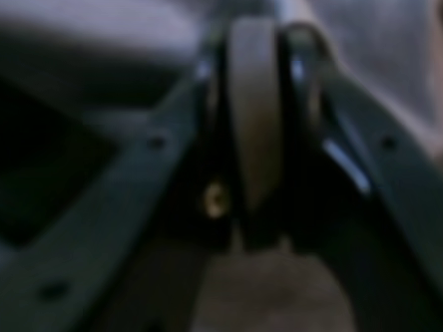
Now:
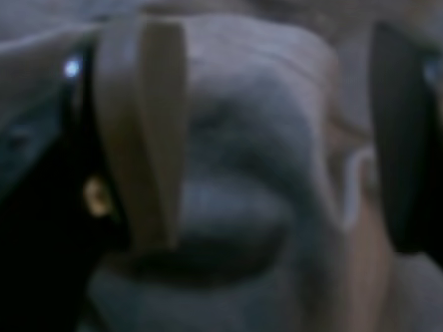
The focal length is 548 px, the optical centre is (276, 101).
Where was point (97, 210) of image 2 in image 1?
on the gripper
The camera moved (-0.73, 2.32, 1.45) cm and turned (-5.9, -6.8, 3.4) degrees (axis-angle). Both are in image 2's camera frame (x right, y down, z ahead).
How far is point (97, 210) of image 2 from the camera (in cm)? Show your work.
Same point in image 1: it moves with the camera, so can't triangulate
Depth by eye ≈ 8.8 cm
